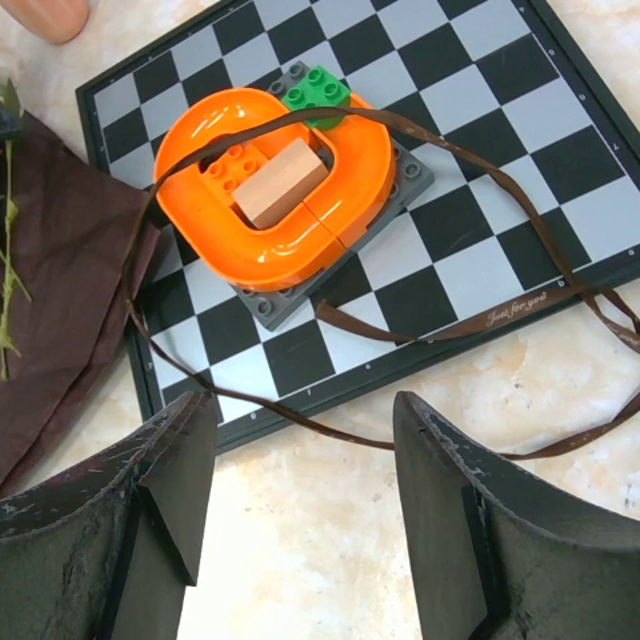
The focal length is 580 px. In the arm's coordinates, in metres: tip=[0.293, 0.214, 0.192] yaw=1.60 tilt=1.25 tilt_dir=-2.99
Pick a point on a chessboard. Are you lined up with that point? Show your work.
Chessboard: at (474, 66)
Spot straight below the gripper: (420, 473)
Offset right in the picture: about 0.054 m
Offset up in the picture: about 0.228 m
Picture right, in the arm's axes = (cos(yaw), sin(yaw)) = (cos(1.60), sin(1.60)) = (-0.029, 1.000)
Picture up, in the arm's axes = (-sin(yaw), cos(yaw)) = (-1.000, -0.029)
Move = offset right * picture right + offset up * picture up = 0.054 * (-0.029, 1.000) + 0.228 * (-1.000, -0.029) = (-0.230, 0.047) m
New position = tip + move = (0.293, 0.214) + (-0.230, 0.047) = (0.063, 0.261) m
Distance to move = sqrt((-0.230)^2 + 0.047^2) = 0.235 m
Lined up (within 0.02 m)? 0.235 >= 0.02, so no
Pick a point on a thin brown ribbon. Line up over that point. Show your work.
Thin brown ribbon: at (508, 312)
Spot straight below the gripper: (420, 473)
Offset right in the picture: about 0.054 m
Offset up in the picture: about 0.070 m
Picture right, in the arm's axes = (cos(yaw), sin(yaw)) = (cos(1.60), sin(1.60)) = (-0.029, 1.000)
Picture up, in the arm's axes = (-sin(yaw), cos(yaw)) = (-1.000, -0.029)
Move = offset right * picture right + offset up * picture up = 0.054 * (-0.029, 1.000) + 0.070 * (-1.000, -0.029) = (-0.072, 0.052) m
New position = tip + move = (0.293, 0.214) + (-0.072, 0.052) = (0.221, 0.266) m
Distance to move = sqrt((-0.072)^2 + 0.052^2) = 0.089 m
Lined up already (within 0.02 m)? 0.089 >= 0.02, so no
